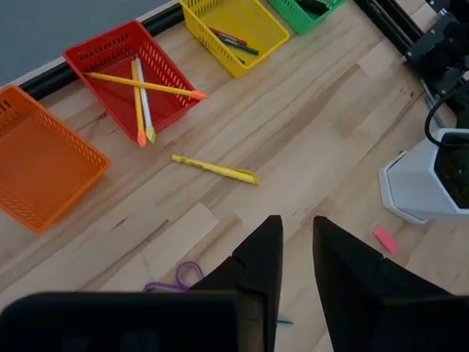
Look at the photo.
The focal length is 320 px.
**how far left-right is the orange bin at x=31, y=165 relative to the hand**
32 cm left or so.

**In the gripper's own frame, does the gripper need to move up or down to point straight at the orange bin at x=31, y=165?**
It's down in the gripper's frame.

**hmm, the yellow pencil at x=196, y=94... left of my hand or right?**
Confirmed: left.

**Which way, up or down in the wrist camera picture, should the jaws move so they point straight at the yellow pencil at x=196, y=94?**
In the picture, up.

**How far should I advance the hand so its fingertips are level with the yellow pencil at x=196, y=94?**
Around 35 cm forward.

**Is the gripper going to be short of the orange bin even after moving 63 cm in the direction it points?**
no

